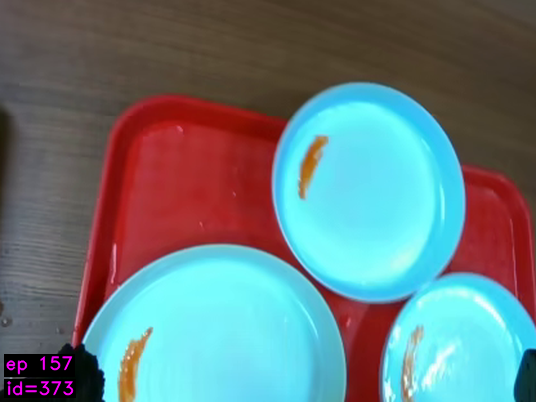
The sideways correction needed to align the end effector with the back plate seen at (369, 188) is 0.053 m to the right.
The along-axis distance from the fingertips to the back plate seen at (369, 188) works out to 0.276 m.
